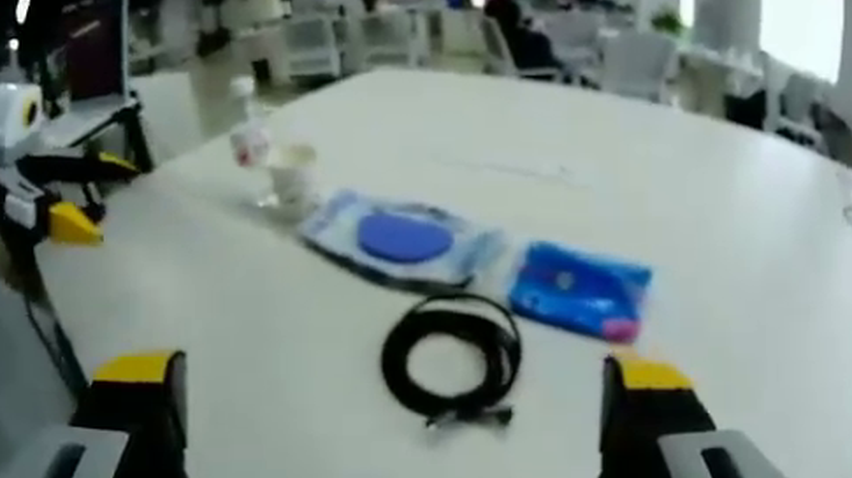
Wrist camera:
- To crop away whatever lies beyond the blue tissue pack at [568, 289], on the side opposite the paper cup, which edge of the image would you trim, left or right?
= right
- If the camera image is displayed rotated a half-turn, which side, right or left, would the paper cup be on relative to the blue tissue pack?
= right
